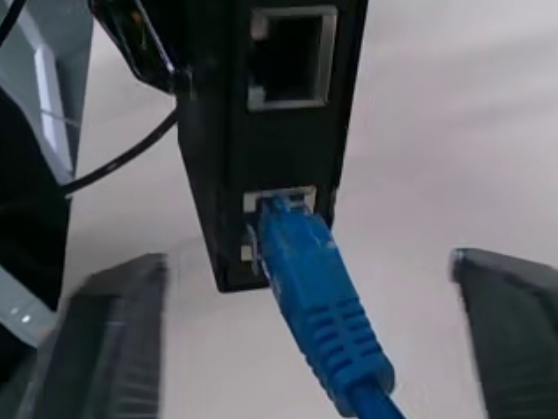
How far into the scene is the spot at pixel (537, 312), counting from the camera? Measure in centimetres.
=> 7.6 centimeters.
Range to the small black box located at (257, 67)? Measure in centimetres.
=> 10.6 centimeters.
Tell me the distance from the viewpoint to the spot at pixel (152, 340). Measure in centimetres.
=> 8.9 centimeters.
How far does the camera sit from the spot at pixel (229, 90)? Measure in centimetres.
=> 10.6 centimeters.
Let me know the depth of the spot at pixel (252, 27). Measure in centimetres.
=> 10.0 centimeters.
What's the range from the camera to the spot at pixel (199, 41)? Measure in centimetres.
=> 11.4 centimeters.
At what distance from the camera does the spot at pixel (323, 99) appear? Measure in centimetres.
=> 11.1 centimeters.
